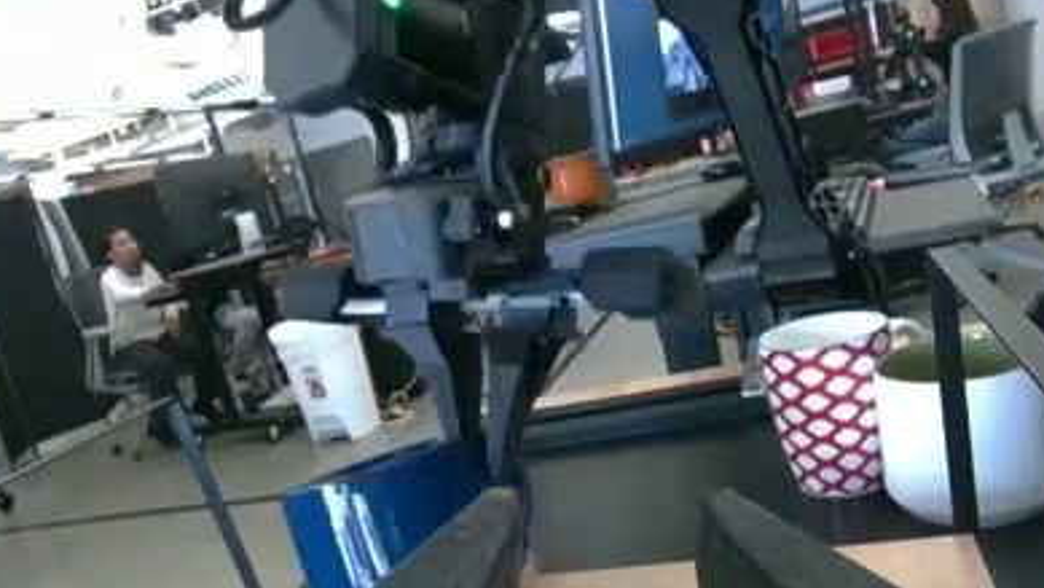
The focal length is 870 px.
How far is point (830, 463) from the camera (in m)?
0.551
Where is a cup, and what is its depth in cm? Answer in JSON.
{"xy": [825, 350], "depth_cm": 52.6}
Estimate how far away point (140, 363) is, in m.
4.051
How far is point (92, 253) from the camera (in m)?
4.353
